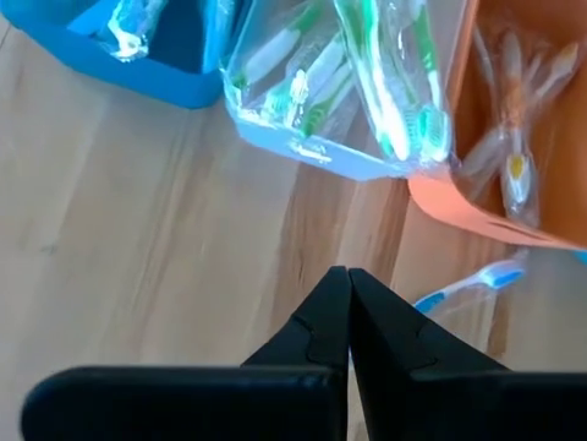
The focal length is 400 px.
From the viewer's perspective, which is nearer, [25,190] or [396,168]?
[396,168]

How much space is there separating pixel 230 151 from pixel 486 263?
21.1 centimetres

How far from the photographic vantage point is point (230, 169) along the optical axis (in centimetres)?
27.6

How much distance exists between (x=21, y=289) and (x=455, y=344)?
0.863 ft

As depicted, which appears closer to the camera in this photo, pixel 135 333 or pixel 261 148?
pixel 135 333

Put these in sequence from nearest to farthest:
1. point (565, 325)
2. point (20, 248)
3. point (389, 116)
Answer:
point (389, 116) → point (20, 248) → point (565, 325)

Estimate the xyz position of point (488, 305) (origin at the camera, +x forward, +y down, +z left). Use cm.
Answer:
(29.6, 6.5, -15.0)

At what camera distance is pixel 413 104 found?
0.211 metres

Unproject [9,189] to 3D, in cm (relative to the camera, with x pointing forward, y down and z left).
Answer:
(25.0, -1.9, 17.5)

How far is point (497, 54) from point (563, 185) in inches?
4.57

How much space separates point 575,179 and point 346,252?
18.4 centimetres

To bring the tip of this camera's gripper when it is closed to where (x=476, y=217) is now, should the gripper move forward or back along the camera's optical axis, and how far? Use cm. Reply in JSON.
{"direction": "forward", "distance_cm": 12.2}

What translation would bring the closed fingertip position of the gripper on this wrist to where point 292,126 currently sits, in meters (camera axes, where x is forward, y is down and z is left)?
(0.104, -0.070, 0.015)

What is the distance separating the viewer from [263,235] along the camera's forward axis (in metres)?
0.274

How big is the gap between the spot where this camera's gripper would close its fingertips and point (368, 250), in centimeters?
18.1

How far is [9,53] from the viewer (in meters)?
0.261

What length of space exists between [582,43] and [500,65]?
0.243 ft

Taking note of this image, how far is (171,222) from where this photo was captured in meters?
0.264

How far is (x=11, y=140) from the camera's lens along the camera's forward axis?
0.254 m

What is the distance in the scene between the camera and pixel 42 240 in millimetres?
249

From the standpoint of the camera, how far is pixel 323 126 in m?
0.218

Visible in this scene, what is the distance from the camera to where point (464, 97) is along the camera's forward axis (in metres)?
0.311

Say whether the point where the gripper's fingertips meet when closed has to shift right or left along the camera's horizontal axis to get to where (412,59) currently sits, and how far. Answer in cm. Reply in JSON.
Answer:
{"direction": "right", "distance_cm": 5.5}

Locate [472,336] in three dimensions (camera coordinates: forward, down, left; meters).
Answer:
(0.290, 0.087, -0.135)

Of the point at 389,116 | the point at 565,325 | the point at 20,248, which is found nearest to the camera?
the point at 389,116

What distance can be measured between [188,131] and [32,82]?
0.333ft

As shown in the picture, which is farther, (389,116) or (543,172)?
(543,172)
